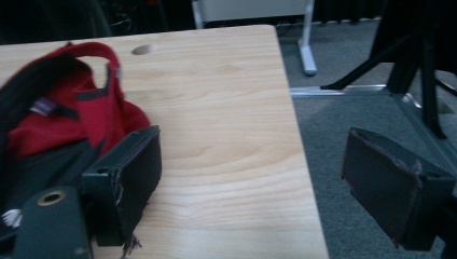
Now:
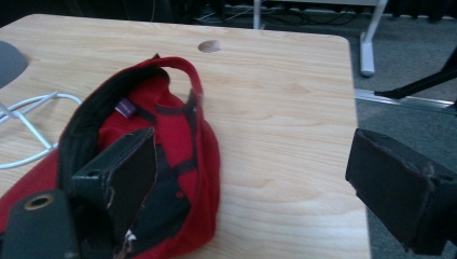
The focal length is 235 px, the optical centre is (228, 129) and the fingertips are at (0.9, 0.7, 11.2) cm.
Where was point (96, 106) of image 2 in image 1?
[4, 106]
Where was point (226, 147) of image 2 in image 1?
[162, 127]
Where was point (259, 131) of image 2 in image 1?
[195, 108]
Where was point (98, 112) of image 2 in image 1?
[9, 114]
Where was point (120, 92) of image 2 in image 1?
[34, 89]
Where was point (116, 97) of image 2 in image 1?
[31, 96]
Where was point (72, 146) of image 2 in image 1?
out of view
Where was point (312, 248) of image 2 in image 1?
[255, 197]
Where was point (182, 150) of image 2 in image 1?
[104, 128]
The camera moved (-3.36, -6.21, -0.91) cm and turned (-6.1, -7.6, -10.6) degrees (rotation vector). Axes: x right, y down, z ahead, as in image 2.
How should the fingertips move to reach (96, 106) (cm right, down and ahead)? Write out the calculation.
Match in image 1: (4, 106)
Lens distortion: small
Without the rotation = (4, 106) rotated by (6.1, 7.6, 10.6) degrees = (62, 49)
Disparity in y = 49 - 106 = -57 px
Pixels from centre = 49 - 129 = -80 px
Depth = (focal length × move down - pixels from centre × move ahead) / disparity = (235 × (-6.21) - (-80) × (-0.91)) / (-57) = (-1459.35 - 72.8) / (-57) = -1532.15 / (-57) = 26.9 cm
Right of the camera = (x - centre x) × depth / focal length = (96 - 228) × 26.9 / 235 = -15.1 cm
Down from the camera = (y - centre y) × depth / focal length = (106 - 129) × 26.9 / 235 = -2.6 cm
Offset = (right, down, depth) - fingertips = (-15.1, -2.6, 26.9) - (0.9, 0.7, 11.2) = (-16.0, -3.3, 15.7) cm
Between the fingers? no
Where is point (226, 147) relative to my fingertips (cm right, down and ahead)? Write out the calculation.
Match in image 1: (162, 127)
Lens distortion: small
Without the rotation = (162, 127) rotated by (6.1, 7.6, 10.6) degrees = (198, 93)
Disparity in y = 93 - 147 = -54 px
Pixels from centre = 93 - 129 = -36 px
Depth = (focal length × move down - pixels from centre × move ahead) / disparity = (235 × (-6.21) - (-36) × (-0.91)) / (-54) = (-1459.35 - 32.76) / (-54) = -1492.11 / (-54) = 27.6 cm
Right of the camera = (x - centre x) × depth / focal length = (226 - 228) × 27.6 / 235 = -0.2 cm
Down from the camera = (y - centre y) × depth / focal length = (147 - 129) × 27.6 / 235 = 2.1 cm
Offset = (right, down, depth) - fingertips = (-0.2, 2.1, 27.6) - (0.9, 0.7, 11.2) = (-1.1, 1.4, 16.4) cm
Between the fingers? no
